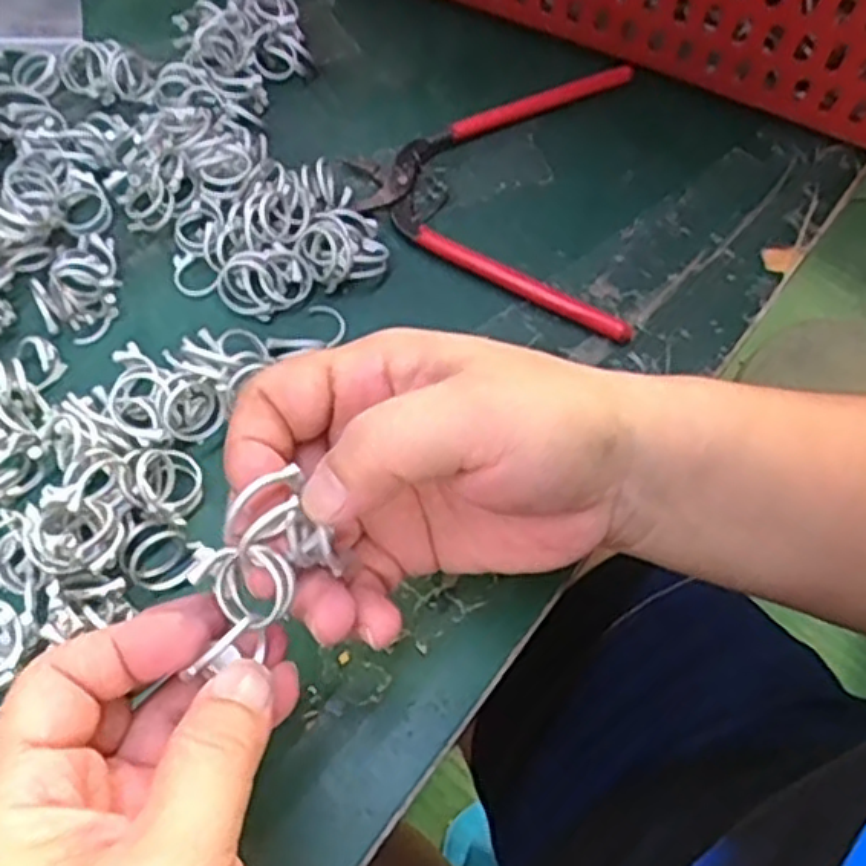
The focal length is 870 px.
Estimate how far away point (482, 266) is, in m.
0.405
